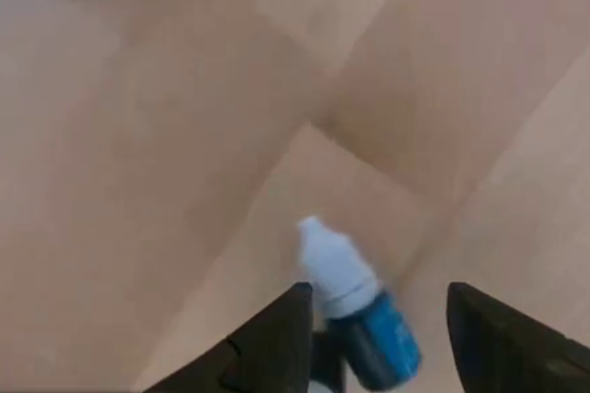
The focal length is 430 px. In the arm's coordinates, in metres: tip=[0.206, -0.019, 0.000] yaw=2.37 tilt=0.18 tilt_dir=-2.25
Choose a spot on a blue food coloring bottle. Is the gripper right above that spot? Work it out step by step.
Blue food coloring bottle: at (359, 312)
Where the gripper would land: (373, 301)
Offset right in the image ≈ -0.004 m
Offset up in the image ≈ 0.001 m
Image right, in the arm's axes = (cos(yaw), sin(yaw)) = (cos(2.37), sin(2.37)) = (-0.717, 0.697)
Image up, in the arm's axes = (-sin(yaw), cos(yaw)) = (-0.697, -0.717)
Move = offset right × image right + offset up × image up = -0.004 × (-0.717, 0.697) + 0.001 × (-0.697, -0.717) = (0.002, -0.004) m
New position = tip + move = (0.206, -0.019) + (0.002, -0.004) = (0.208, -0.023) m
Length of the move = √(0.002² + (-0.004)²) = 0.004 m
Lined up (within 0.02 m)? 0.004 < 0.02, so yes
